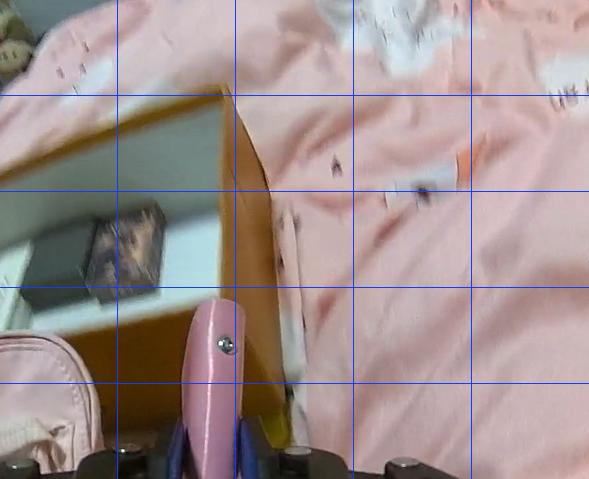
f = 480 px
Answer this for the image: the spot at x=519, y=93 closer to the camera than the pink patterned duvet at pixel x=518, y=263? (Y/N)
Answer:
N.
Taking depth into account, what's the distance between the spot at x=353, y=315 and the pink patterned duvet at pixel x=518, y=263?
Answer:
10.3cm.
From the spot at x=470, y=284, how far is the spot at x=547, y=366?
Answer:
5.9cm.
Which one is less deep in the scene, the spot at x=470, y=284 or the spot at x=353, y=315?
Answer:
The spot at x=470, y=284.
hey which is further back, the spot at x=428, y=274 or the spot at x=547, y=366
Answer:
The spot at x=428, y=274.
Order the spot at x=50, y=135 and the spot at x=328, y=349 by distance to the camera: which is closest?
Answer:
The spot at x=328, y=349.
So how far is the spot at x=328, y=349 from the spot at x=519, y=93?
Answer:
32.4cm.
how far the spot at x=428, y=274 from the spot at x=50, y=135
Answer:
52.9cm.
